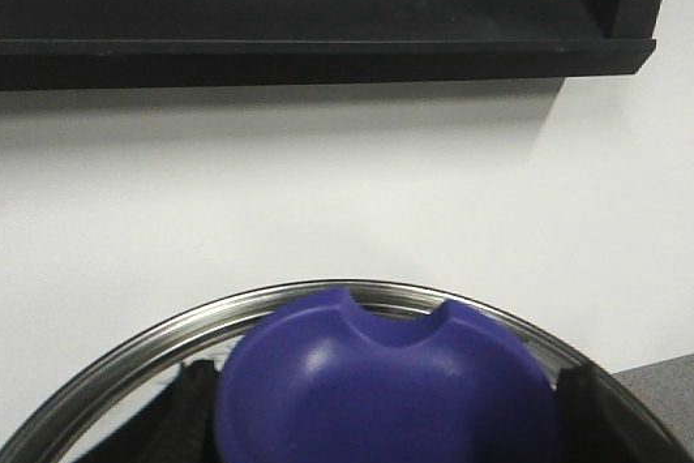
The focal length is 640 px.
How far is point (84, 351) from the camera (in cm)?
39.7
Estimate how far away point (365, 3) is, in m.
0.340
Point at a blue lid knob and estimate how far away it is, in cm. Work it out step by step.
Location: (389, 442)
Endpoints: (215, 411), (557, 451)
Apparent size = sqrt((557 - 215)^2 + (451 - 411)^2) = 344 px
True size: about 5.7 cm
Depth = focal length * true size / apparent size = 640 * 5.7 / 344 = 10.6 cm
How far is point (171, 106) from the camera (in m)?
0.365
